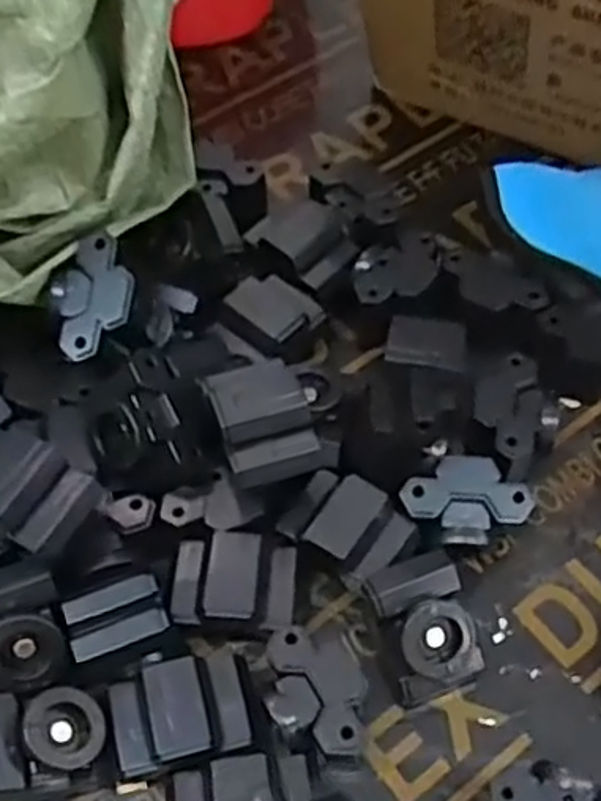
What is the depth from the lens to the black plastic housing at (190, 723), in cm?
37.1
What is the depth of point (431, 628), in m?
0.38
